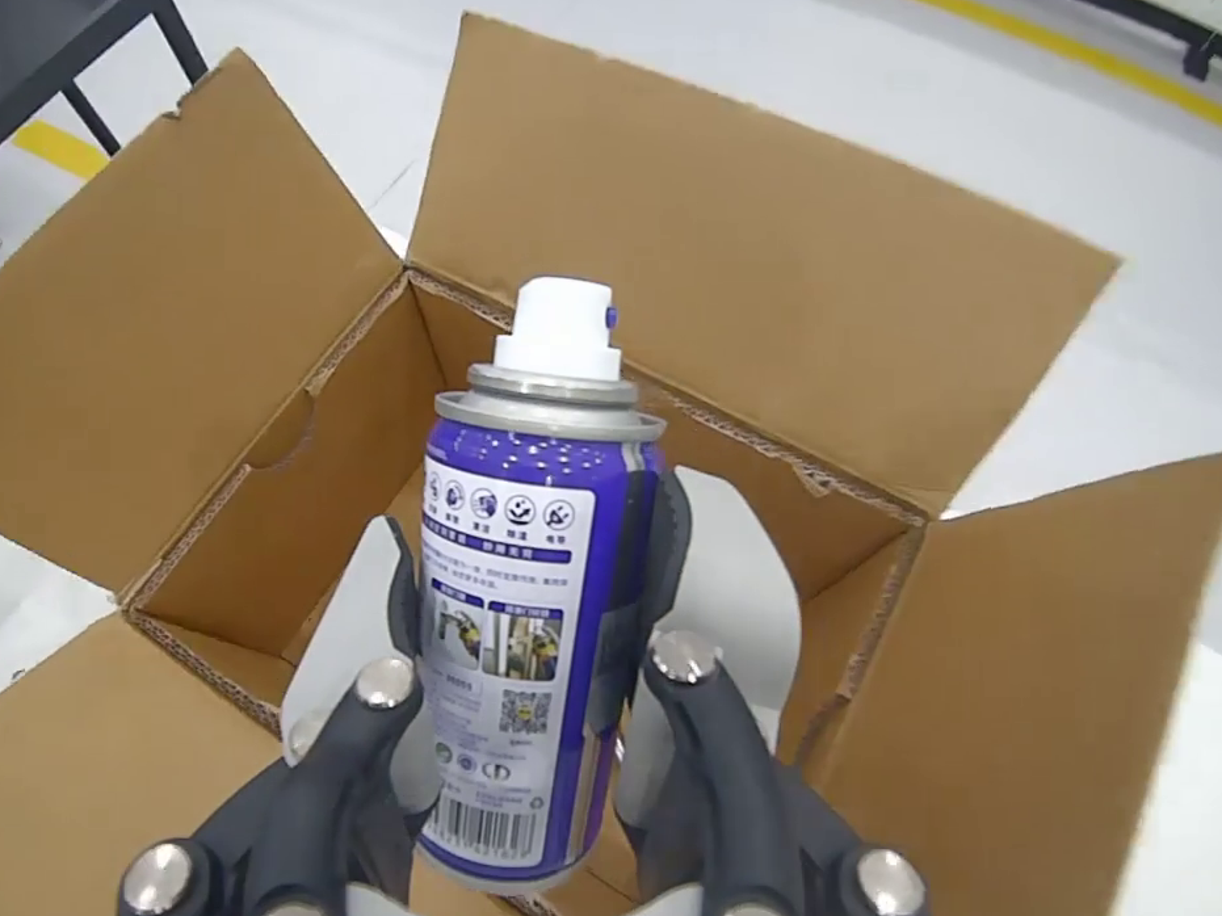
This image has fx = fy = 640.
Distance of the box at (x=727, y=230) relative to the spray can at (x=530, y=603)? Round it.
0.24 metres
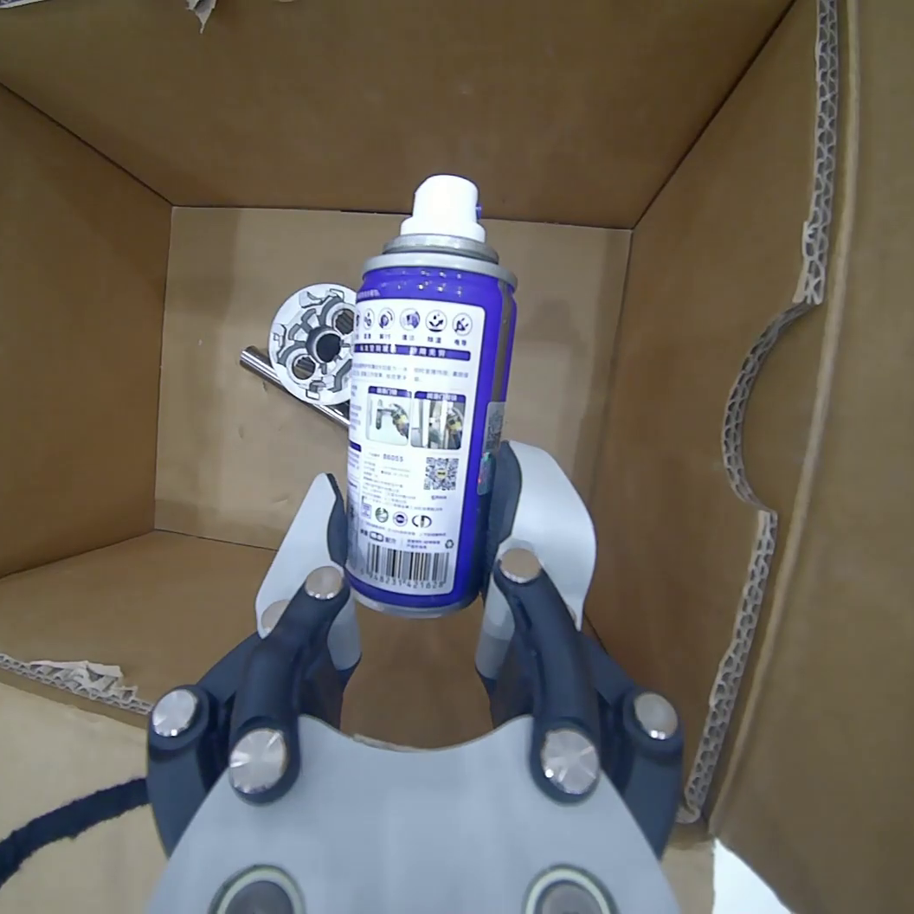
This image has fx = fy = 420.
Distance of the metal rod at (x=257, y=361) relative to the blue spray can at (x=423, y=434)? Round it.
0.19 metres
